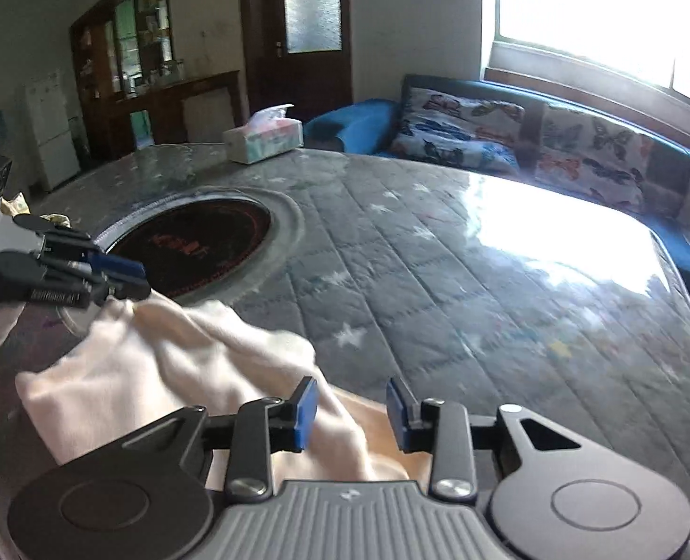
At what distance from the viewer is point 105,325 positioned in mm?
225

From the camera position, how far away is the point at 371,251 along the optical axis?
0.345m

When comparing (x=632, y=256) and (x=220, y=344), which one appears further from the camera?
(x=632, y=256)

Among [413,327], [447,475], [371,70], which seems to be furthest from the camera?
[371,70]

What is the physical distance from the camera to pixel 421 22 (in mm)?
1545

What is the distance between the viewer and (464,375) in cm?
22.3

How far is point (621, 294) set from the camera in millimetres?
279

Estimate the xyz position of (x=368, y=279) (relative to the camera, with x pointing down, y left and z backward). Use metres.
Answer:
(0.000, -0.021, -0.309)

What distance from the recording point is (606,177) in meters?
1.269

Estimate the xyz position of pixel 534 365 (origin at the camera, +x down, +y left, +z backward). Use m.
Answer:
(0.061, -0.139, -0.224)

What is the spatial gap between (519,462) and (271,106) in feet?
9.331

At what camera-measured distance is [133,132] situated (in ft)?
11.266

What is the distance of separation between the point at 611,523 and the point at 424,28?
2151mm

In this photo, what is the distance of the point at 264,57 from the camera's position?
7.305 ft

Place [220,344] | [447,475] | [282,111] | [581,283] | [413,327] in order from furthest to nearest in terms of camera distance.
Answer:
[282,111] > [581,283] > [413,327] > [220,344] > [447,475]

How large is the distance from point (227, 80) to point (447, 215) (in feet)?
8.212

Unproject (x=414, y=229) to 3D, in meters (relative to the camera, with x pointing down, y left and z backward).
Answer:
(-0.056, -0.076, -0.378)

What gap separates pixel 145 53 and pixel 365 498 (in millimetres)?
3899

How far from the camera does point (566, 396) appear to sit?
7.82 inches

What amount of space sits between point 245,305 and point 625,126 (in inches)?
73.29

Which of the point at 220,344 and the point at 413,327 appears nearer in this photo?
the point at 220,344

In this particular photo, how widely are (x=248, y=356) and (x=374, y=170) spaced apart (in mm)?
398

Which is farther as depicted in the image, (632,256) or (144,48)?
(144,48)
